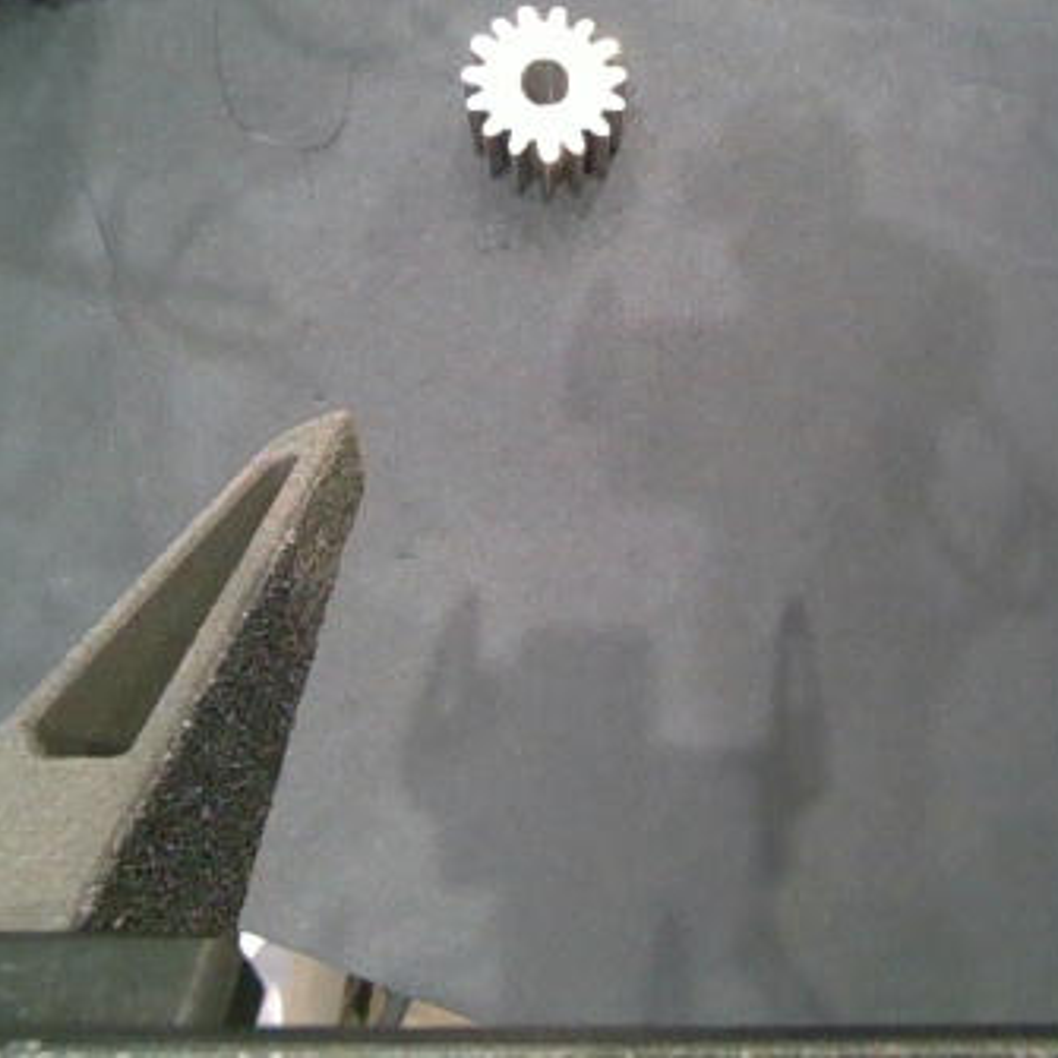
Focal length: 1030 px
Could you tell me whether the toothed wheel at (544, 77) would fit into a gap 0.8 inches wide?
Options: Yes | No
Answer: No
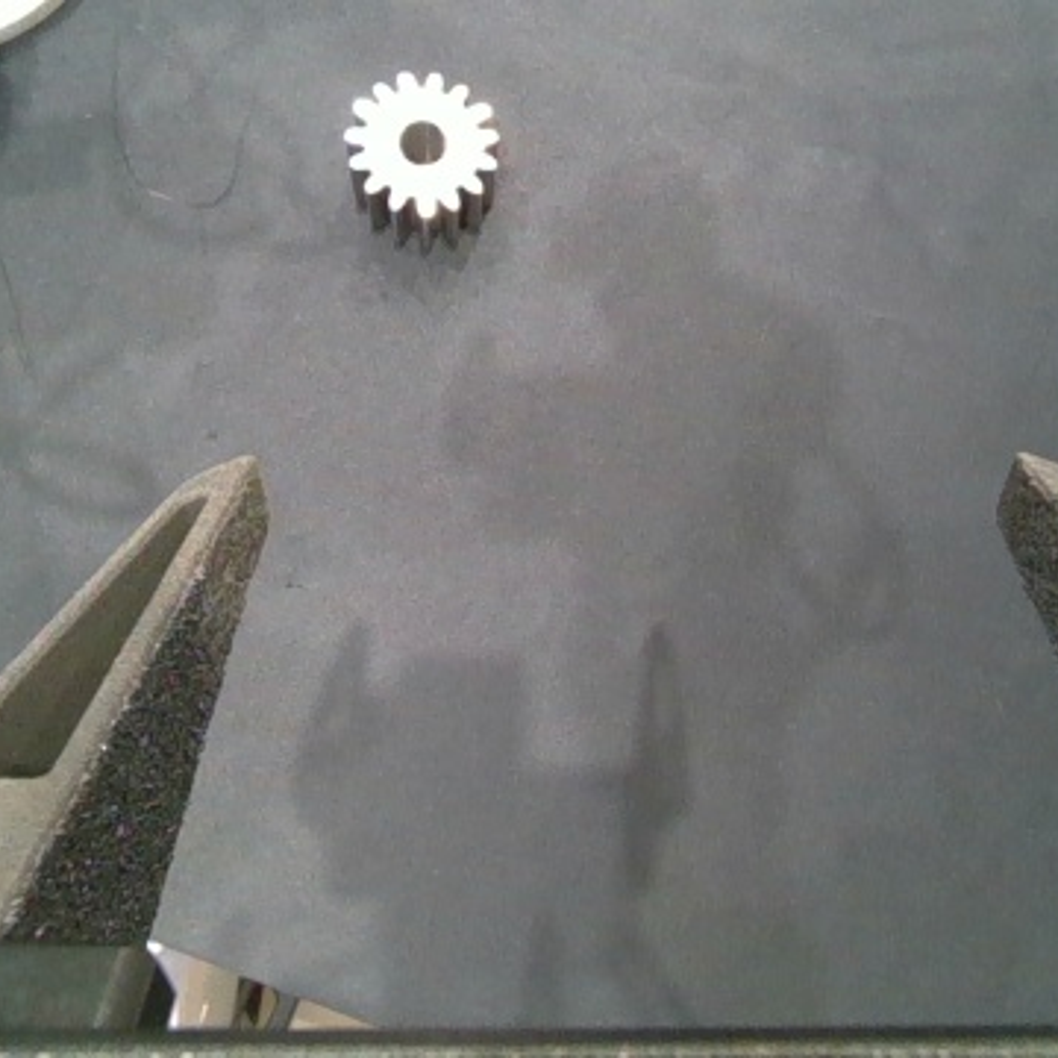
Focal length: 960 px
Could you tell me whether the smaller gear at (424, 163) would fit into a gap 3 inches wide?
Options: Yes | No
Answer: Yes
